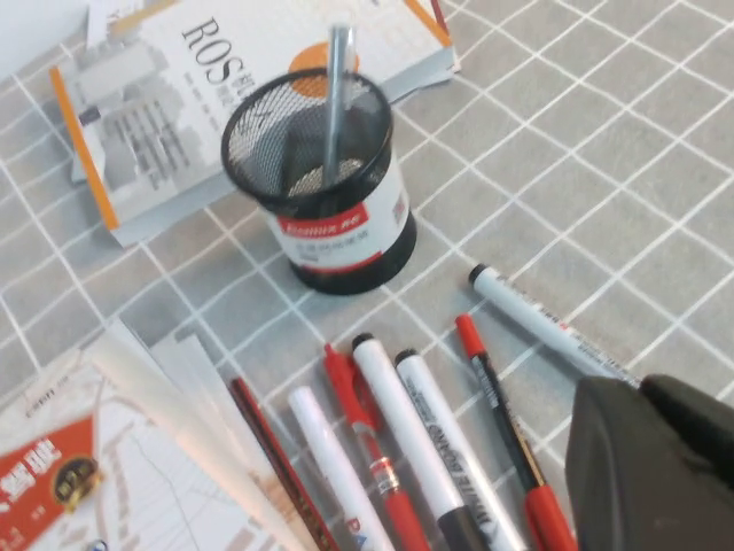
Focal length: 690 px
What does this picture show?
Several pens and markers lie on a grey surface with a white grid, next to a black mesh cup, a thick book and some papers or a printed cover.

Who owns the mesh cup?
The photo can't tell.

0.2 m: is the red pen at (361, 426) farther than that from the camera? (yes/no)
Yes

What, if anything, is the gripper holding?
The gripper doesn't appear to be holding anything.

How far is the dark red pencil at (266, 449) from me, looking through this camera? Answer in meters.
0.371 m, roughly.

